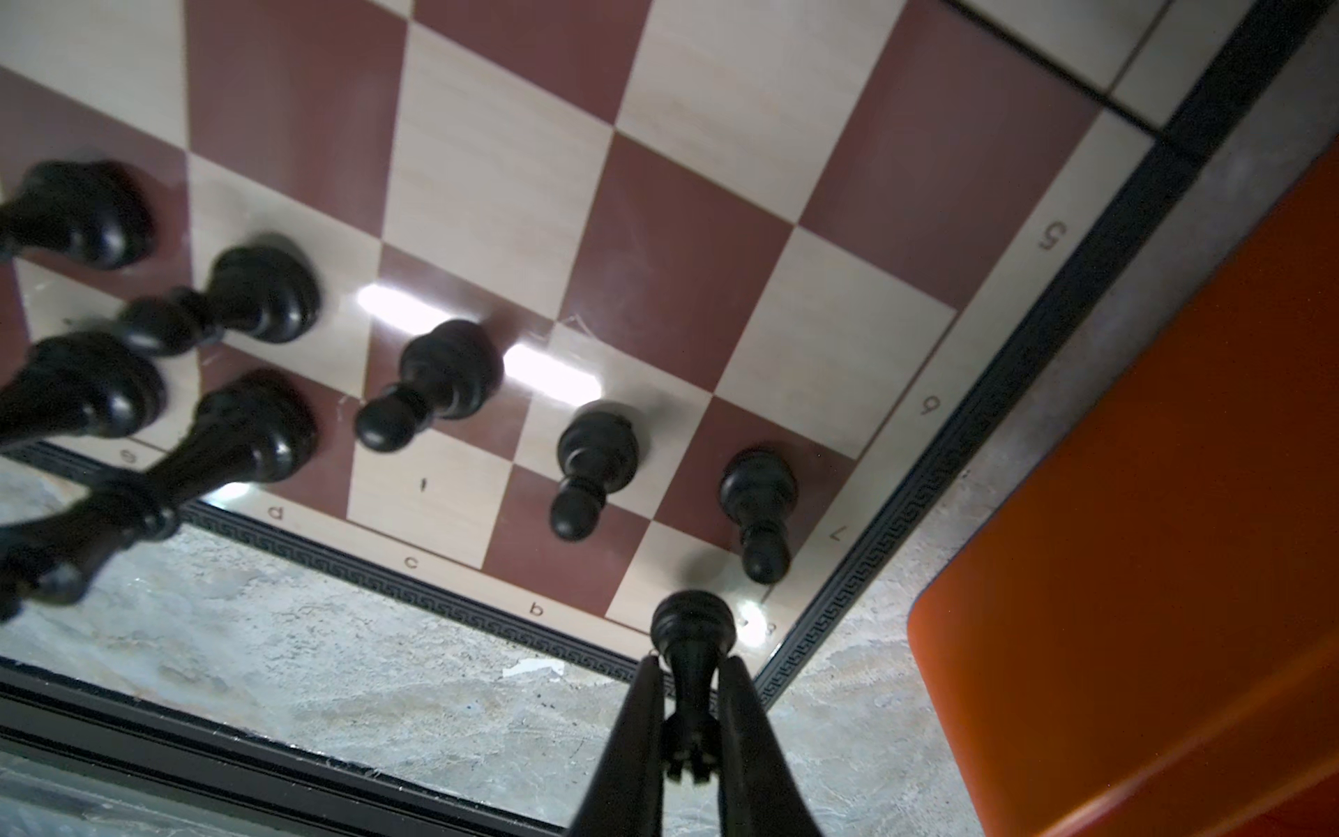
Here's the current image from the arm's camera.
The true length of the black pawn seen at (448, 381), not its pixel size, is 26 mm.
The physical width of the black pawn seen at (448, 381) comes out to 14 mm.
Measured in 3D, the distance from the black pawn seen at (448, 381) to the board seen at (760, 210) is 58 mm.
